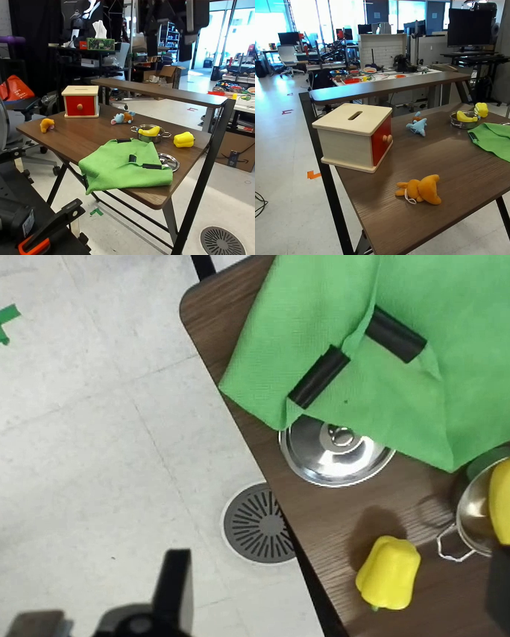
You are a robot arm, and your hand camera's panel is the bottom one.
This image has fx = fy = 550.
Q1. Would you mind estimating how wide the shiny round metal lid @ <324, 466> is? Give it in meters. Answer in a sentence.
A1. In reality, the shiny round metal lid @ <324, 466> is 0.053 meters wide.

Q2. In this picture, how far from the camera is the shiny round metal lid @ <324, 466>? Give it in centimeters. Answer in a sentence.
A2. The distance from the camera to the shiny round metal lid @ <324, 466> is 45.8 centimeters.

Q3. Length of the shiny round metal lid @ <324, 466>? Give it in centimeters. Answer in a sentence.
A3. The length of the shiny round metal lid @ <324, 466> is about 9.0 centimeters.

